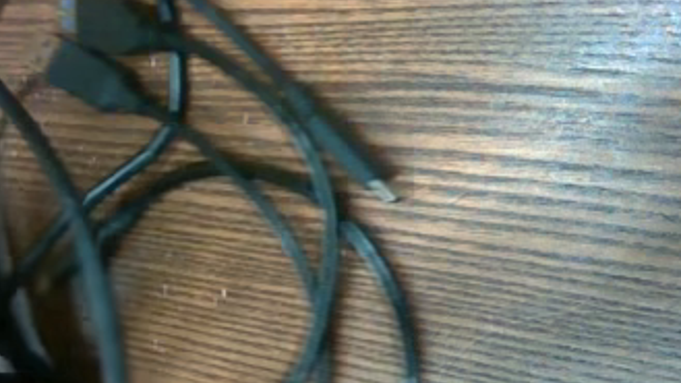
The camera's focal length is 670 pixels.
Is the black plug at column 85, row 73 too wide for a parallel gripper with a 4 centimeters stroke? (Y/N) N.
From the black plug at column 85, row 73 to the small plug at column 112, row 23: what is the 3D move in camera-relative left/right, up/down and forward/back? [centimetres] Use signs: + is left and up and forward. -1.1, 1.3, -0.6
